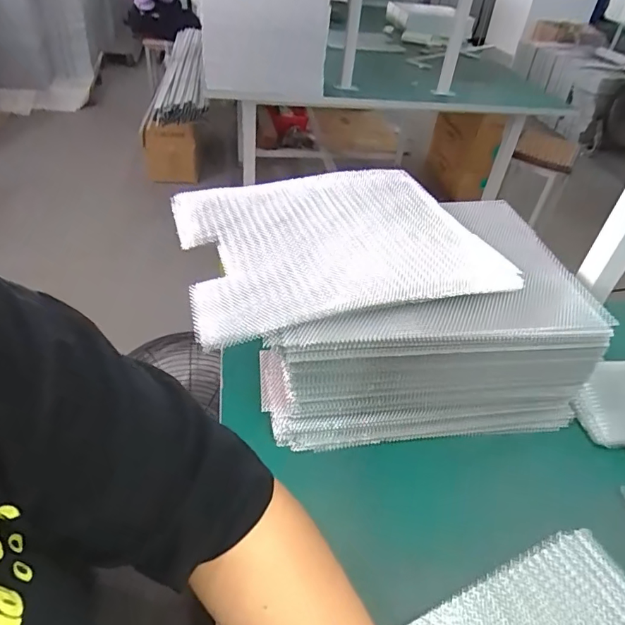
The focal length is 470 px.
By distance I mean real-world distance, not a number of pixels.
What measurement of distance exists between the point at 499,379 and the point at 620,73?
256.6 centimetres

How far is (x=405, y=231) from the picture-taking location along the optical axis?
54.7 centimetres

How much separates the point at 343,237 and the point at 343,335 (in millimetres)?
147

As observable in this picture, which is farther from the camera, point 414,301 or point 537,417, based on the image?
point 537,417

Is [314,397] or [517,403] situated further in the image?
[517,403]

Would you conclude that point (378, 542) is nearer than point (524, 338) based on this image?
No

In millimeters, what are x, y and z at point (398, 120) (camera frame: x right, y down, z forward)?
(471, -1056, 2606)

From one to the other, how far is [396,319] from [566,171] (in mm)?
1513

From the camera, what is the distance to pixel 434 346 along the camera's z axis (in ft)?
1.46

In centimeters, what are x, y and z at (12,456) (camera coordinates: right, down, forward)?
(-13.8, 6.6, 21.8)

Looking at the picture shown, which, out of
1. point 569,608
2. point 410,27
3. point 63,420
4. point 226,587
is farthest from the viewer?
point 410,27

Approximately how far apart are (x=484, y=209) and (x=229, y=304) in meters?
0.38

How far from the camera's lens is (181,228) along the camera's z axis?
522 mm

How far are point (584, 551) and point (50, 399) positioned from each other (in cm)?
45.3

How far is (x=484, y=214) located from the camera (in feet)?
2.06

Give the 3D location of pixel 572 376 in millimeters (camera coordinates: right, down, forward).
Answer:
(280, 69, 511)

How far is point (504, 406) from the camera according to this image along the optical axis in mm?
525

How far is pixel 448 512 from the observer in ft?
1.88

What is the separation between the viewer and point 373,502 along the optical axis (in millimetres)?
600

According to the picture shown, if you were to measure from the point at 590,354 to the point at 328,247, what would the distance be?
0.29 meters

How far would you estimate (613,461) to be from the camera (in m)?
0.53

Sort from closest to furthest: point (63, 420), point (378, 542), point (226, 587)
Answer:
point (63, 420), point (226, 587), point (378, 542)

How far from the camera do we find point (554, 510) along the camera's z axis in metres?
0.53
